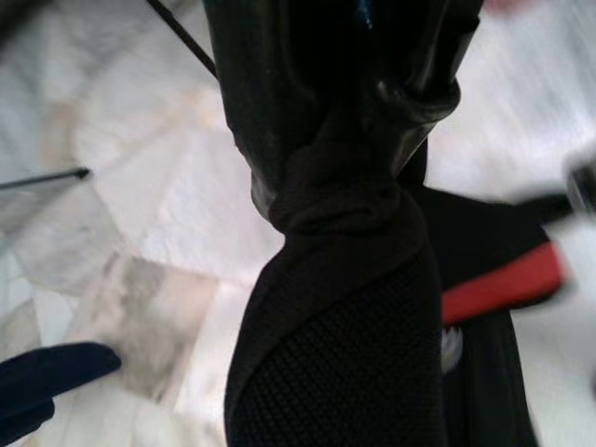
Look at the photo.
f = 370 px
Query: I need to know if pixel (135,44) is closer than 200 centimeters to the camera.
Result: yes
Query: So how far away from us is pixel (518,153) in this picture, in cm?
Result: 61.3
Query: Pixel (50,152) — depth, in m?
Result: 0.961
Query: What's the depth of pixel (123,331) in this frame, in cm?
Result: 85.3
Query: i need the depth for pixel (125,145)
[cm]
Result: 88.4
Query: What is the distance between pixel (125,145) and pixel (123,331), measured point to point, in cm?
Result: 43.8
